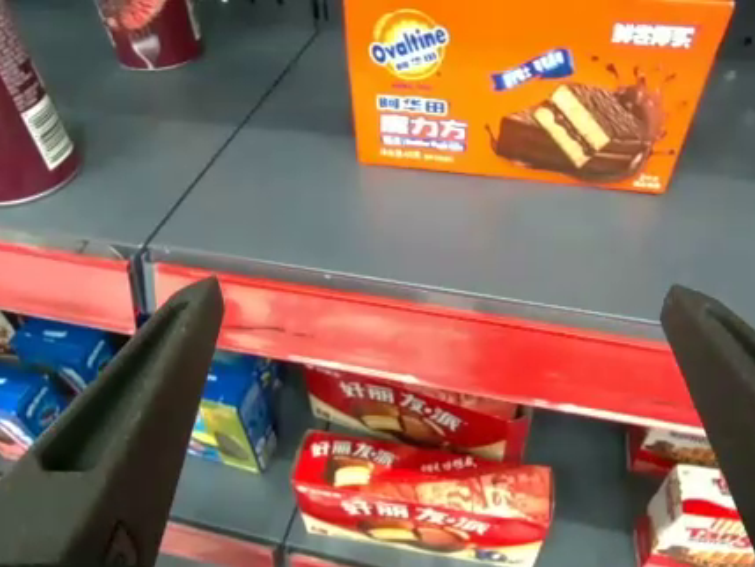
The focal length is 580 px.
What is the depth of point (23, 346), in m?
0.622
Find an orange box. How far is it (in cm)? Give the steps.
Location: (516, 88)
Opposite edges: (352, 96), (699, 96)
Span in pixels = 699 - 352 = 347 px
Physical span ≈ 17.7 cm
Distance from the camera = focal length · physical span / span in pixels = 580 · 17.7 / 347 = 29.6 cm
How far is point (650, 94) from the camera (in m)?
0.286
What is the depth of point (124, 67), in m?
0.437
